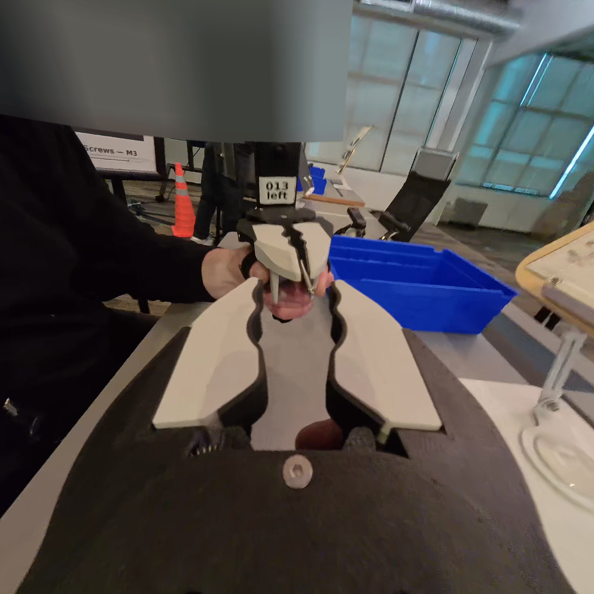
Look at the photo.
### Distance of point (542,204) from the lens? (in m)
4.8

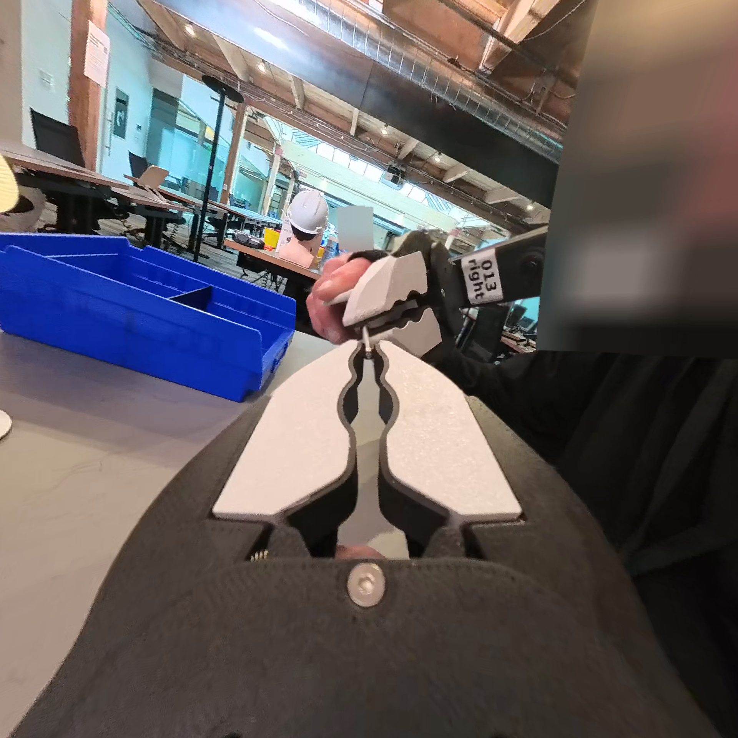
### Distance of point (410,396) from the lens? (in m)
0.1

